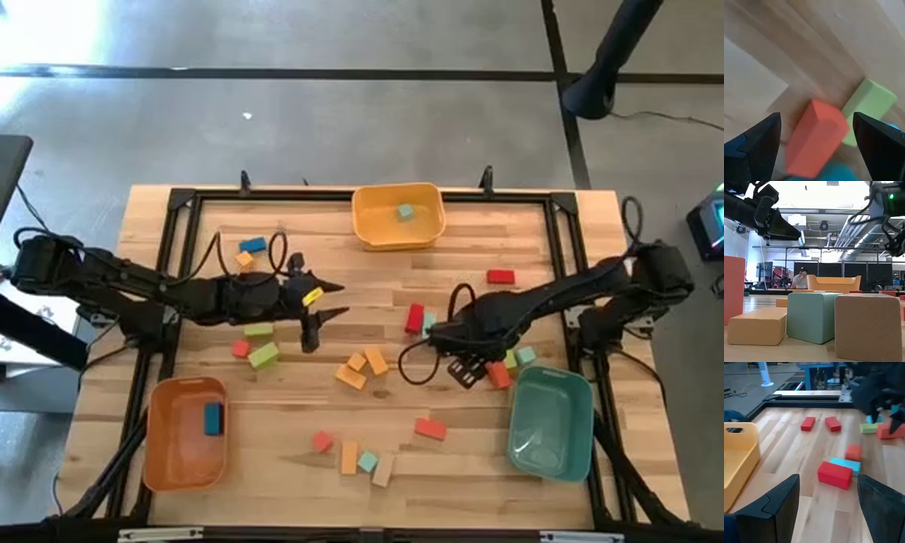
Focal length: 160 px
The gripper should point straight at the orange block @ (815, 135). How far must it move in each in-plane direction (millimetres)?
Left 2 millimetres, down 20 millimetres

